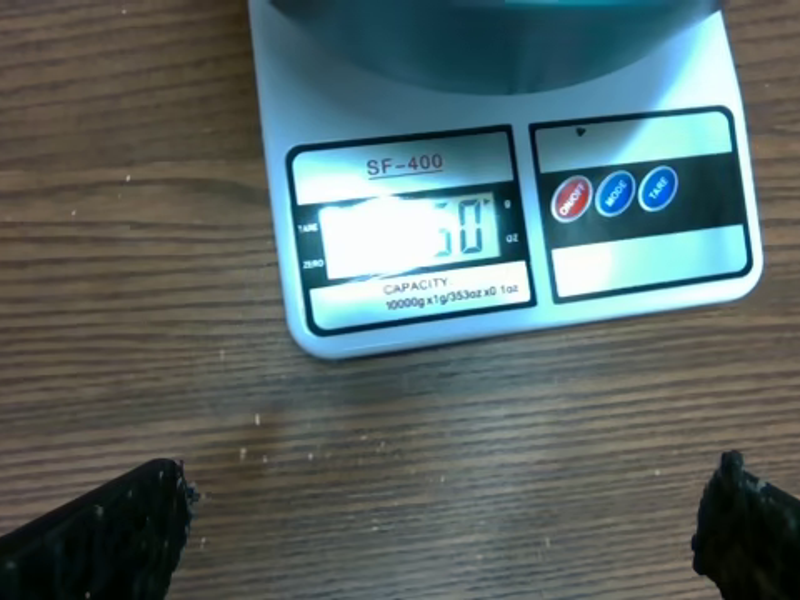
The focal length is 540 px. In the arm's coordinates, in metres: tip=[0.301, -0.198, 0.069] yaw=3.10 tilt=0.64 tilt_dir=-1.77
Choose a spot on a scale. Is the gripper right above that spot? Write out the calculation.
Scale: at (649, 260)
Where the gripper would land: (421, 452)
Offset right in the picture ≈ 0.069 m
Offset up in the picture ≈ 0.060 m
Picture right, in the arm's axes = (cos(yaw), sin(yaw)) = (cos(3.10), sin(3.10)) = (-0.999, 0.042)
Picture up, in the arm's axes = (-sin(yaw), cos(yaw)) = (-0.042, -0.999)
Move = offset right × picture right + offset up × picture up = 0.069 × (-0.999, 0.042) + 0.060 × (-0.042, -0.999) = (-0.071, -0.057) m
Goal = tip + move = (0.301, -0.198) + (-0.071, -0.057) = (0.230, -0.255) m
Length of the move = √((-0.071)² + (-0.057)²) = 0.091 m
Lined up (within 0.02 m)? 0.091 ≥ 0.02, so no
